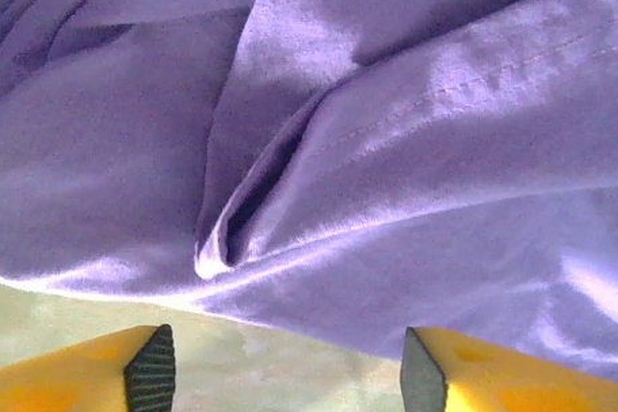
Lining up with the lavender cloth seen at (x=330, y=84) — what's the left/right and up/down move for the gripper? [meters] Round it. 0.01 to the right, 0.02 up
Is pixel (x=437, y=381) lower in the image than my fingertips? yes
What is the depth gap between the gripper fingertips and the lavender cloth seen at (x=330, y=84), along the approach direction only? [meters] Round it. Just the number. 0.06
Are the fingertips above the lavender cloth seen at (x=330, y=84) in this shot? no
